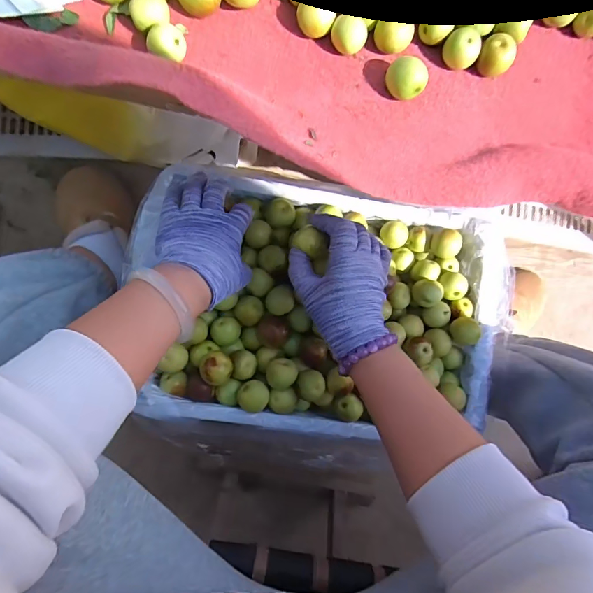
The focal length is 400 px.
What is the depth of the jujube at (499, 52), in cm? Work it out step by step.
Edge pixels: (496, 33), (496, 76)
Actual size ≈ 4.0 cm
Size in the image = 76 - 33 = 43 px
Depth = focal length · actual size / size in the image = 400 · 4.0 / 43 = 37.2 cm
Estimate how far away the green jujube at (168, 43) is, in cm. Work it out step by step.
Edge pixels: (145, 43), (186, 43)
Actual size ≈ 3.4 cm
Size in the image = 186 - 145 = 41 px
Depth = focal length · actual size / size in the image = 400 · 3.4 / 41 = 33.2 cm
